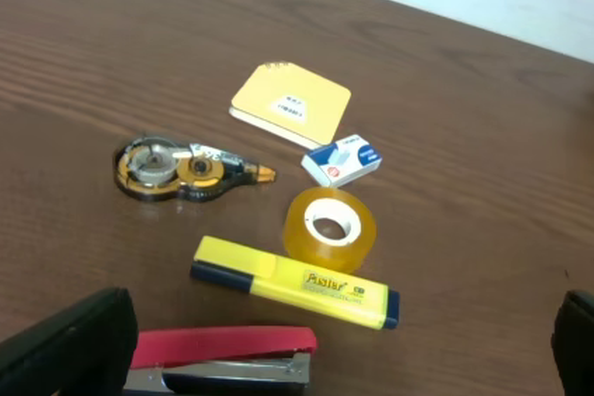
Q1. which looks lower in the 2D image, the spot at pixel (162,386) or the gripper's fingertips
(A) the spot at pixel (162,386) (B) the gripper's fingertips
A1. A

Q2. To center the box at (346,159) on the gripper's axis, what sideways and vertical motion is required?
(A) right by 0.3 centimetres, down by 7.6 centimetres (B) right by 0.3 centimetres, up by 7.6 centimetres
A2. A

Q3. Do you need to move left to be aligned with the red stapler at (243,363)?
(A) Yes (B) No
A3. A

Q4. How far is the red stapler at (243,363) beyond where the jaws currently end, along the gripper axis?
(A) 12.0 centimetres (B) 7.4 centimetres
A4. B

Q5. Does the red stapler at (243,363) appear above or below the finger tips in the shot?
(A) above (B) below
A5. B

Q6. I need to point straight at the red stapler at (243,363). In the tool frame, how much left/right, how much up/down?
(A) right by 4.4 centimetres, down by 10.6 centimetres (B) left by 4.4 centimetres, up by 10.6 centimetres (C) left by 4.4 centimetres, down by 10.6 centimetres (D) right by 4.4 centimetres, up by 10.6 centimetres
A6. C

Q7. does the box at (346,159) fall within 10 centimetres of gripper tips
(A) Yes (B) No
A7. B

